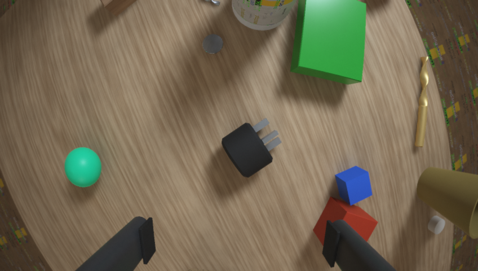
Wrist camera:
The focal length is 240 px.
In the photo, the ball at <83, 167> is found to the left of the gripper.
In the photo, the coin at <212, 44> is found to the left of the gripper.
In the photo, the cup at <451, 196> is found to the right of the gripper.
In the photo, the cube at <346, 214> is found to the right of the gripper.
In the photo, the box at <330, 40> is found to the right of the gripper.
